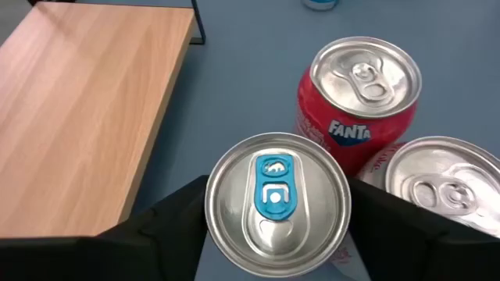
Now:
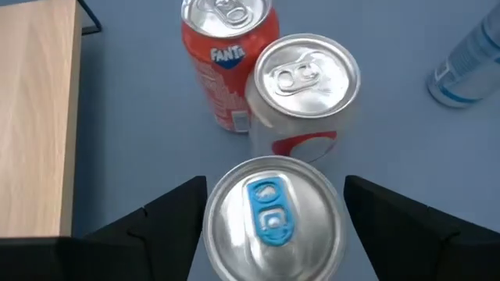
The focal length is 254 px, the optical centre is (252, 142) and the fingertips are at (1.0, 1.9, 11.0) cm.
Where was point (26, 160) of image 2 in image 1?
[104, 158]
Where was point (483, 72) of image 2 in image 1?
out of view
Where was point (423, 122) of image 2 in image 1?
out of view
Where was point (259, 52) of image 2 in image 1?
[389, 141]
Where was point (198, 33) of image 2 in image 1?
[323, 98]
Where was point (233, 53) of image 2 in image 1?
[357, 133]
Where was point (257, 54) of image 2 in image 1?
[384, 140]
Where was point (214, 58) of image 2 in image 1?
[331, 131]
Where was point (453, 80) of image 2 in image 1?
out of view
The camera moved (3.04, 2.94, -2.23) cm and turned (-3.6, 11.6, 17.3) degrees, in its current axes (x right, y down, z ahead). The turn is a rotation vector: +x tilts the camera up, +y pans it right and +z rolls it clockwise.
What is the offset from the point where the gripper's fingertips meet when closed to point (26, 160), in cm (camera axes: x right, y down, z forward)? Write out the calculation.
Match in image 1: (104, 158)
Lens distortion: small
With the camera's turn undone = (104, 158) rotated by (3.6, -11.6, -17.3) degrees = (39, 201)
Shift in y = 201 − 160 = 41 px
Pixels from centre = 201 − 142 = 59 px
Depth = (focal length × move down − pixels from centre × move ahead) / shift = (254 × 2.94 − 59 × (-2.23)) / 41 = (746.76 − (-131.57)) / 41 = 878.33 / 41 = 21.4 cm
Right of the camera ≈ -19.4 cm
Down from the camera ≈ 1.5 cm
From the fingertips = (right, down, depth) − fingertips = (-19.4, 1.5, 21.4) − (1.0, 1.9, 11.0) = (-20.4, -0.4, 10.4) cm
Between the fingers? no
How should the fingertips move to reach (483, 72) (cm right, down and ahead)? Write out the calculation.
Match in image 1: out of view, so can't triangulate
Estimated depth ≈ 22.0 cm
Right of the camera ≈ 20.4 cm
Down from the camera ≈ -6.2 cm
From the fingertips = (right, down, depth) − fingertips = (20.4, -6.2, 22.0) − (1.0, 1.9, 11.0) = (19.4, -8.1, 11.0) cm
Between the fingers? no
